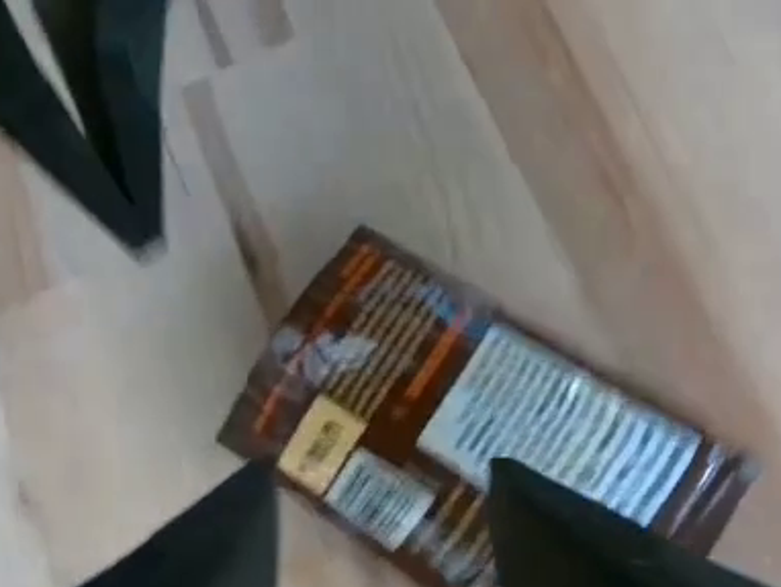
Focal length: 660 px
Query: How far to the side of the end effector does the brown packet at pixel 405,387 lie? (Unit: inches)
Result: right by 0.5
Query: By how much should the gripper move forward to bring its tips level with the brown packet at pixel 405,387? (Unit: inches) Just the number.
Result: 3.2
